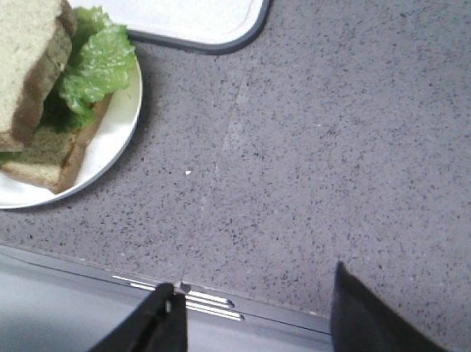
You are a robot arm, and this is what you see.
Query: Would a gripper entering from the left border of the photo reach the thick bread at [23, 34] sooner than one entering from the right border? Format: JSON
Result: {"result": "yes"}
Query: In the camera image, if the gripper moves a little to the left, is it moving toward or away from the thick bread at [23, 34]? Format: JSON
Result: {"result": "toward"}
